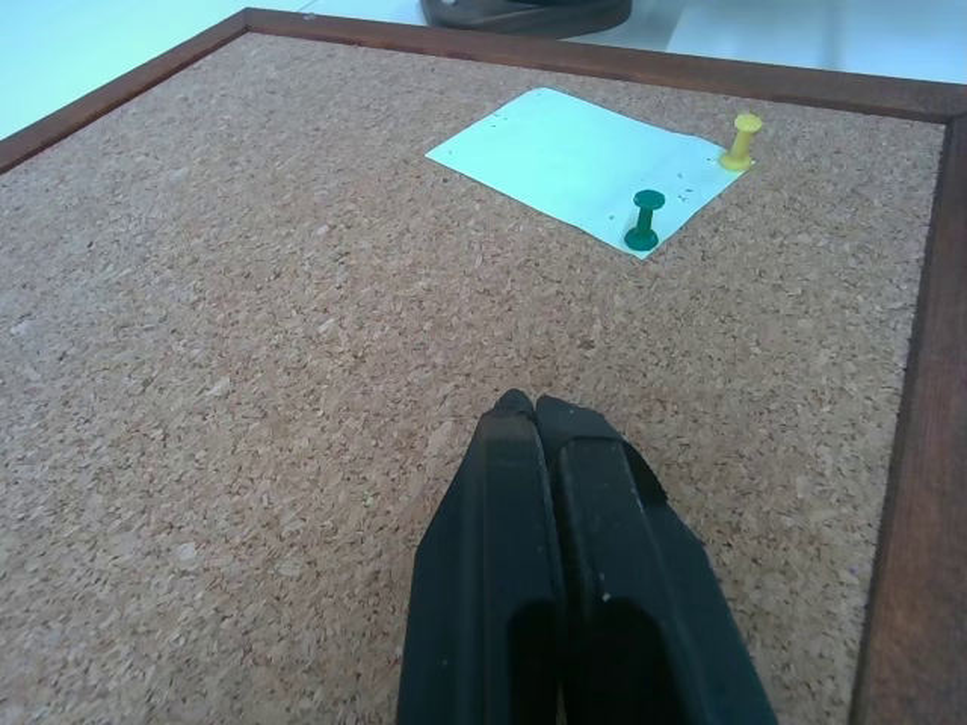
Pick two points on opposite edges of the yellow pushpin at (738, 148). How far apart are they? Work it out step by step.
Real size ≈ 1.3 cm
Endpoints: (733, 171), (747, 114)
Size in the image = √((747 - 733)² + (171 - 114)²) = 59 px
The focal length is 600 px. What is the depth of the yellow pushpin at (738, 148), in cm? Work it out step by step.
Depth = focal length × real size / size in the image = 600 × 1.3 / 59 = 13.2 cm
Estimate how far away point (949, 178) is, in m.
0.136
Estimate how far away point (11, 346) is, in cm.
13.4
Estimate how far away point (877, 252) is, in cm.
12.5
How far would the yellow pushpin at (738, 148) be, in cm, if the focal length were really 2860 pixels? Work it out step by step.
Depth = focal length × real size / size in the image = 2860 × 1.3 / 59 = 63.0 cm
